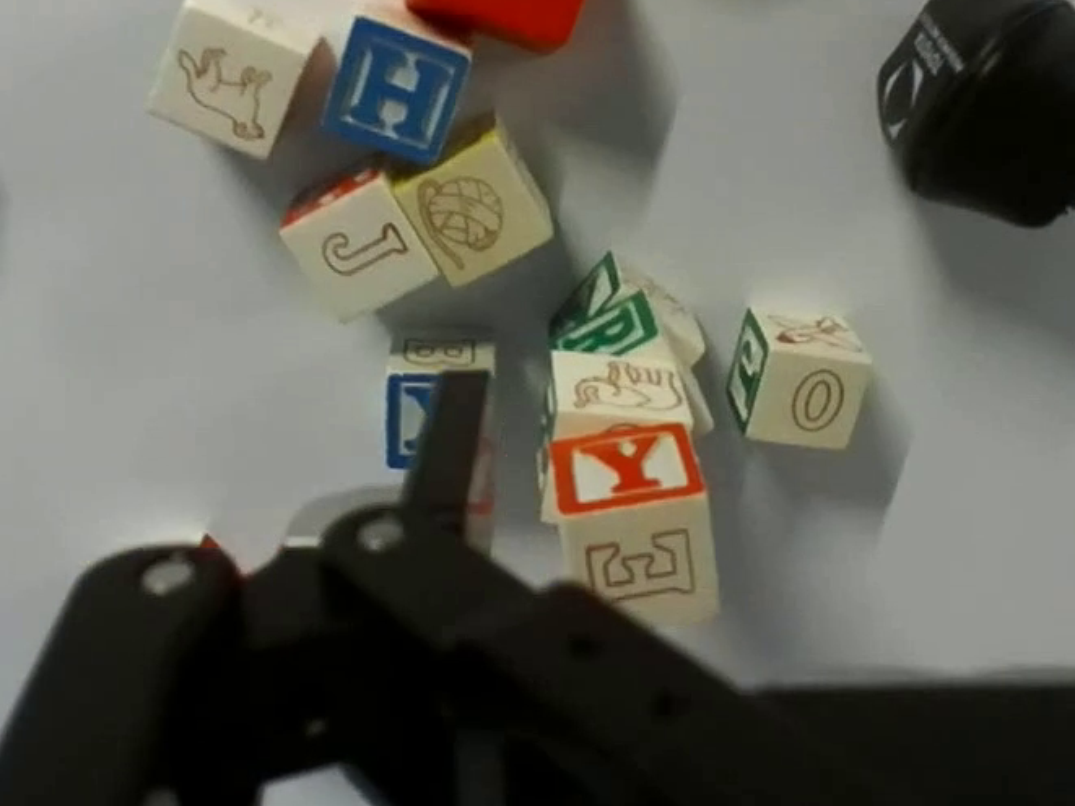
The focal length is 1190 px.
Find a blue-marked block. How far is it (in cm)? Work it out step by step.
Position in the image: (400, 77)
Edges: (377, 148), (419, 22)
Span in pixels = sqrt((419 - 377)^2 + (148 - 22)^2) = 133 px
Physical span: about 3.2 cm
Distance from the camera = focal length * physical span / span in pixels = 1190 * 3.2 / 133 = 28.6 cm
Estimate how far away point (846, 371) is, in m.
0.322
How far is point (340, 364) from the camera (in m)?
0.342
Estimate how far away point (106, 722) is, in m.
0.090
